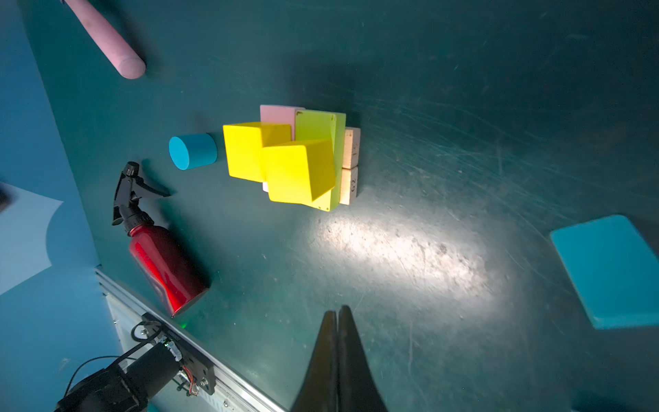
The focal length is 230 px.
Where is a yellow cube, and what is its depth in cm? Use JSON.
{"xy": [248, 138], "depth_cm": 13.3}
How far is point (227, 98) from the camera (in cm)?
21.2
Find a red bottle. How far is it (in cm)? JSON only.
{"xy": [163, 261], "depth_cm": 29.2}
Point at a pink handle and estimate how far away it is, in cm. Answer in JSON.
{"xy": [122, 56], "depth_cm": 23.4}
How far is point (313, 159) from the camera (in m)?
0.123
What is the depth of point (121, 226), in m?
0.408
